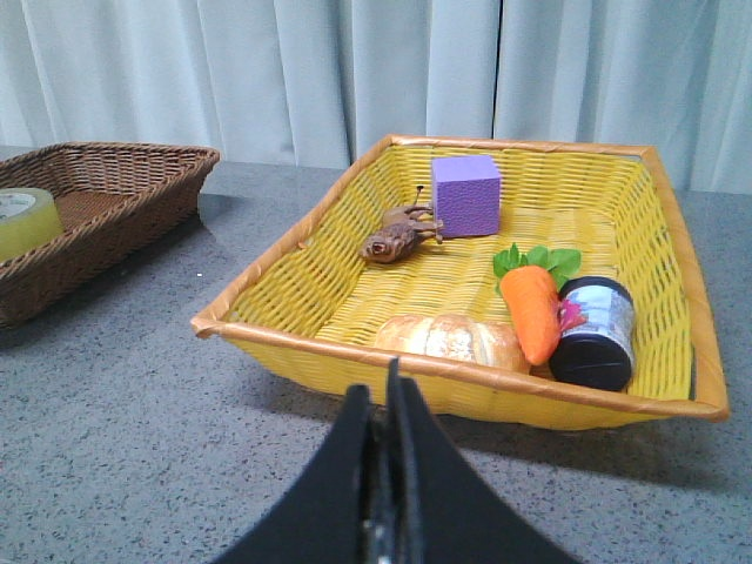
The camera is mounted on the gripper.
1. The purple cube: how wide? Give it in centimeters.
About 6.3 cm.
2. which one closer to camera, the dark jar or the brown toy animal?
Should be the dark jar.
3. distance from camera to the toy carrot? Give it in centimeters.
Its depth is about 40.7 cm.
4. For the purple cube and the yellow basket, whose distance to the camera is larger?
The purple cube, it's more distant.
